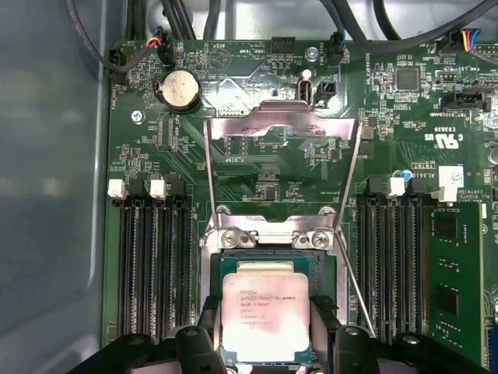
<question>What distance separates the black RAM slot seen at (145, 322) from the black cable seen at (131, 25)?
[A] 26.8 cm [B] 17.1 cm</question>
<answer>[B] 17.1 cm</answer>
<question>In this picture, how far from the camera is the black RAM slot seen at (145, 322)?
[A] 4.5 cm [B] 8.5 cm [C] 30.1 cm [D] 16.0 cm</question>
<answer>[D] 16.0 cm</answer>
